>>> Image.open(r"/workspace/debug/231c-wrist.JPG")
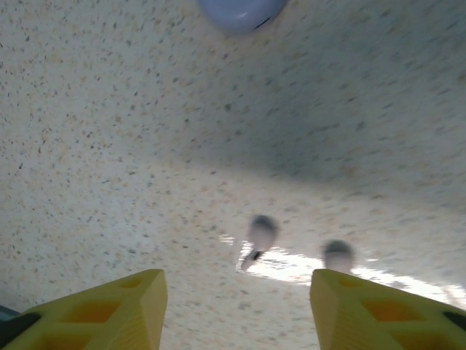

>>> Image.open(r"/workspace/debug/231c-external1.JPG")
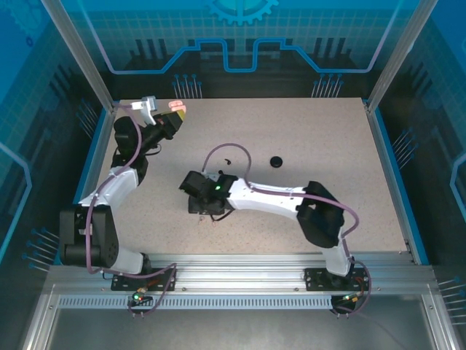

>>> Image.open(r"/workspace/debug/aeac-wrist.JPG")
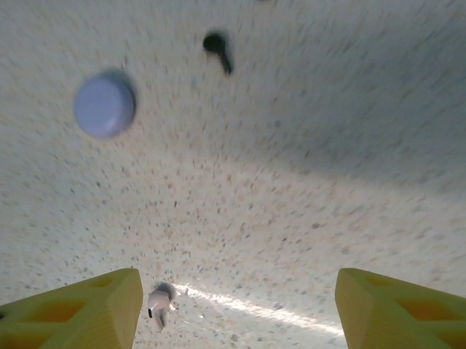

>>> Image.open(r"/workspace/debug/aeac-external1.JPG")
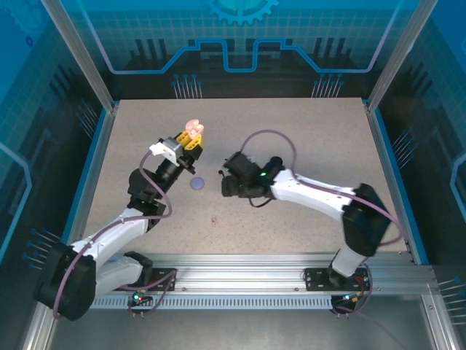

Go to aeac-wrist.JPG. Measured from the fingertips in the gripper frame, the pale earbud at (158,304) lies 6 cm left, 11 cm down and 8 cm forward.
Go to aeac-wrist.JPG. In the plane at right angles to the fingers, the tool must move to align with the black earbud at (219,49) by 1 cm left and 6 cm up.
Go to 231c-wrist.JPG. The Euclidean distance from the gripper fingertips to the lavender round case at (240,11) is 13 cm.
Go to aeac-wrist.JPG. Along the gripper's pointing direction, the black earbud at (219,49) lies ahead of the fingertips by 15 cm.
